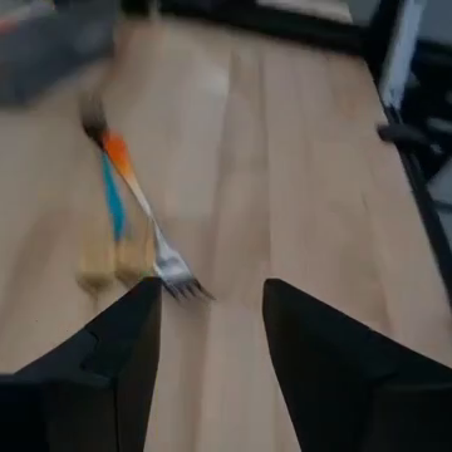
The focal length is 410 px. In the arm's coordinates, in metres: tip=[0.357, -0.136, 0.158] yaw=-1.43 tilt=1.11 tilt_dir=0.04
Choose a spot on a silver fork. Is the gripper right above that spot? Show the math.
Silver fork: at (176, 266)
Going straight down, the gripper lands: below the picture
Gap right in the picture ≈ 0.014 m
Gap up in the picture ≈ 0.128 m
Picture right, in the arm's axes = (cos(yaw), sin(yaw)) = (cos(-1.43), sin(-1.43)) = (0.140, -0.990)
Picture up, in the arm's axes = (-sin(yaw), cos(yaw)) = (0.990, 0.140)
Move = gap right × picture right + gap up × picture up = 0.014 × (0.140, -0.990) + 0.128 × (0.990, 0.140) = (0.129, 0.004) m
Target = tip + move = (0.357, -0.136) + (0.129, 0.004) = (0.486, -0.132) m
Distance to move = √(0.129² + 0.004²) = 0.129 m
Lined up (within 0.02 m)? 0.129 ≥ 0.02, so no
